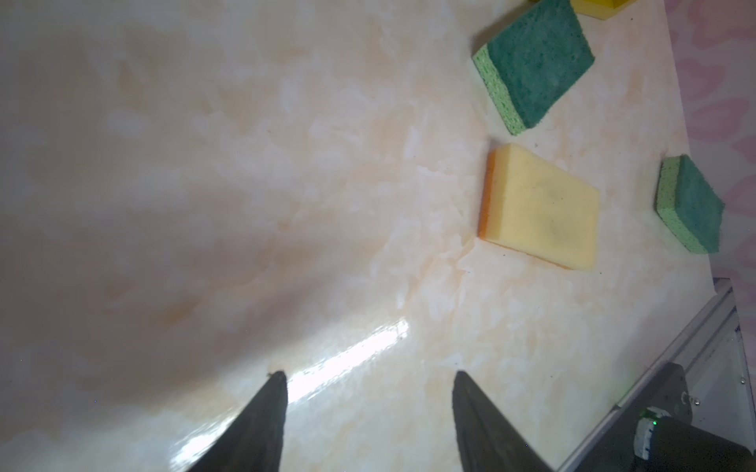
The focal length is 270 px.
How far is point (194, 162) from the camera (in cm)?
13.2
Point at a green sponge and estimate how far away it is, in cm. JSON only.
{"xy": [531, 63], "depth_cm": 20.8}
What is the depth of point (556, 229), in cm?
20.9
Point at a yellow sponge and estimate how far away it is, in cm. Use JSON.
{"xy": [539, 212], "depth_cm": 20.2}
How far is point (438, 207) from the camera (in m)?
0.19
